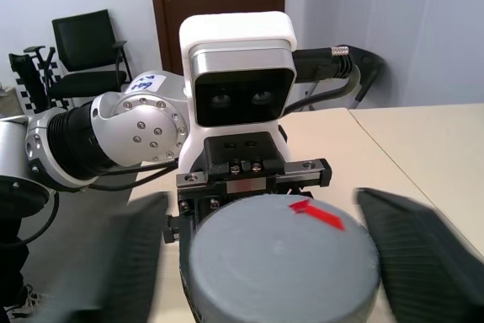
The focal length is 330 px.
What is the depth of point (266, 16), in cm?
14.0
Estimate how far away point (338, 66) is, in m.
0.162
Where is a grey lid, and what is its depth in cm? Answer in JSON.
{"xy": [286, 282], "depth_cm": 7.3}
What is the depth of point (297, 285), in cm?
7.2
